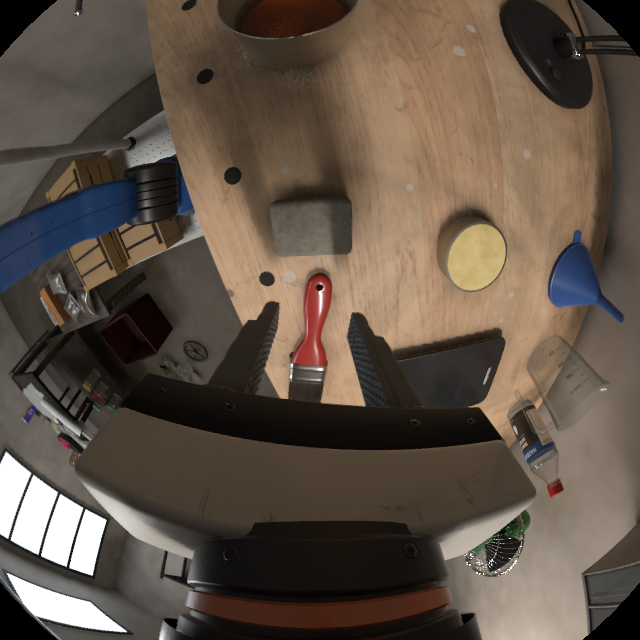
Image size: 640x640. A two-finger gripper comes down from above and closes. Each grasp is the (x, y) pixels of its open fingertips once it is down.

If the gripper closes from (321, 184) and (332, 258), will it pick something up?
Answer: Yes

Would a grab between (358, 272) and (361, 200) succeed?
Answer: No

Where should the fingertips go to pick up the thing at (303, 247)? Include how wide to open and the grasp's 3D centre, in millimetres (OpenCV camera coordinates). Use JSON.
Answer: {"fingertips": [[309, 185], [314, 259]], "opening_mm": 77, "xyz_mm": [-8, -94, 232]}

